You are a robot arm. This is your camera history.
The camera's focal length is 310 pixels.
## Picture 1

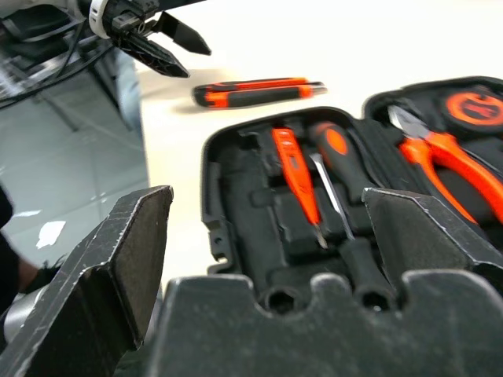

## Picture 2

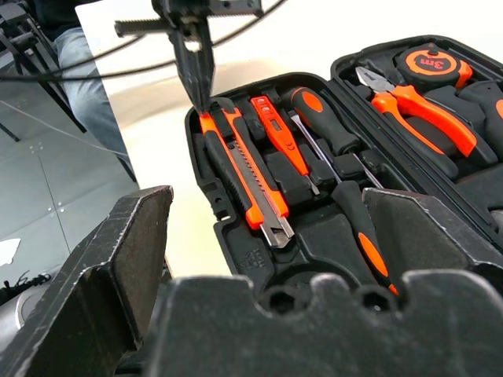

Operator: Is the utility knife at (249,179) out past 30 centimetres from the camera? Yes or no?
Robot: No.
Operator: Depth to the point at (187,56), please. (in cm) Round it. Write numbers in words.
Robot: Twenty-five centimetres.
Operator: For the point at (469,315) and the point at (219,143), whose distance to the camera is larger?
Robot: The point at (219,143).
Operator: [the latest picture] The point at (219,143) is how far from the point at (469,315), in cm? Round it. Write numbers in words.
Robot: Twenty-two centimetres.
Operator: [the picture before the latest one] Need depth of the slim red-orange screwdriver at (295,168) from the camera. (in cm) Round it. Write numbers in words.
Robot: Twenty-five centimetres.
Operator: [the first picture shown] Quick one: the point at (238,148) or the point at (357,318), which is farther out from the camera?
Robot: The point at (238,148).
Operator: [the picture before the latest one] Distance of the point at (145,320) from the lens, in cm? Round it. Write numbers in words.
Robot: Seven centimetres.
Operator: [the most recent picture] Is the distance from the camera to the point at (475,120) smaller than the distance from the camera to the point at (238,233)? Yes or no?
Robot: No.
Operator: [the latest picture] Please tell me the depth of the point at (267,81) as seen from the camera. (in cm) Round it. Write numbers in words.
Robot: Thirty centimetres.
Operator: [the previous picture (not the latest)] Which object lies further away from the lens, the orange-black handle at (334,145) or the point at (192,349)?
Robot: The orange-black handle at (334,145).
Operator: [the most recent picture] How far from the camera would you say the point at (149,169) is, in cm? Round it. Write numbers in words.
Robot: Twenty-eight centimetres.
